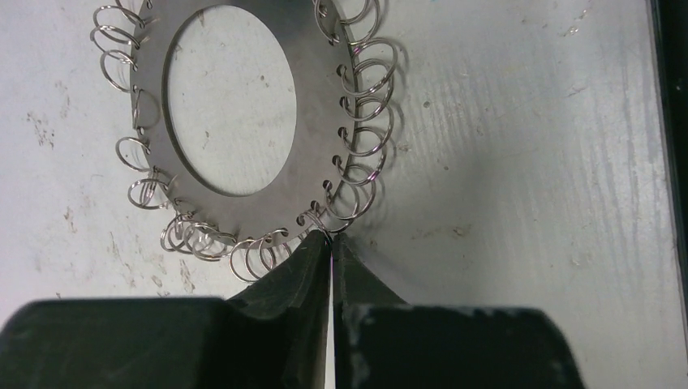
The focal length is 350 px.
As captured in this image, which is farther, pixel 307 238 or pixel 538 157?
pixel 307 238

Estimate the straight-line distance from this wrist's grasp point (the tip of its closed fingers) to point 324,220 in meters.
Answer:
0.009

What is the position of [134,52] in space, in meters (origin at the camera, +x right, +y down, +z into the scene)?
(-0.112, -0.079, 0.188)

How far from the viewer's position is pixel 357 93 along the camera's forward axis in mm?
131

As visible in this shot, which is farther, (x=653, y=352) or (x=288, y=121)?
(x=288, y=121)

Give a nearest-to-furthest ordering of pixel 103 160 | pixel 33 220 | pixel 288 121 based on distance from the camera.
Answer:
pixel 288 121, pixel 103 160, pixel 33 220

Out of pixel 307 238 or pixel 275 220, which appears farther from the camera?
pixel 275 220

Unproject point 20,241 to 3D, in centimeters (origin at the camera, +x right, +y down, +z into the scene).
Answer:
(-30.3, 4.0, 32.6)

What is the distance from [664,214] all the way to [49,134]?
351 mm

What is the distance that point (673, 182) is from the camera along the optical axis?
3.80 inches

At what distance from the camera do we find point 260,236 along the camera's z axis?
6.84 inches

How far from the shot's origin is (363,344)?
3.1cm

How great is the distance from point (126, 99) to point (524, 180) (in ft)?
0.70

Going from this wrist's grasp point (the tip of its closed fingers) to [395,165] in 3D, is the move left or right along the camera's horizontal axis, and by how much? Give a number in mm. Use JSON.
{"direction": "right", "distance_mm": 25}

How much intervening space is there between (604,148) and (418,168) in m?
0.06

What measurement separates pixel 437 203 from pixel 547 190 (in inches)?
1.40

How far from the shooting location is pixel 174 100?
0.601 ft

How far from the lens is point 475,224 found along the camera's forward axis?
0.12 metres

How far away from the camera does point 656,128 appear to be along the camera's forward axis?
0.10 m

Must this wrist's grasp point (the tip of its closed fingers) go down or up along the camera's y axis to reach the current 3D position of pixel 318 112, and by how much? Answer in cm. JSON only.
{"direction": "up", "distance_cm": 5.2}

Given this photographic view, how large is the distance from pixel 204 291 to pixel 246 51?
0.14m

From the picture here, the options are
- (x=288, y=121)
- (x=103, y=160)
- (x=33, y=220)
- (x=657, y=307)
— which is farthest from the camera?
(x=33, y=220)

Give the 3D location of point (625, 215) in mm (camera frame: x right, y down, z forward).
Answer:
(84, 5, 103)

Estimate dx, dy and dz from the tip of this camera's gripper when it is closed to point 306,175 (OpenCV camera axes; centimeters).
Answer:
(-1.0, -2.7, 0.2)

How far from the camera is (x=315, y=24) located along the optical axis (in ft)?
0.44

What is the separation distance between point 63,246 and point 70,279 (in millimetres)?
31

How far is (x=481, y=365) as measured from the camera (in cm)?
3.0
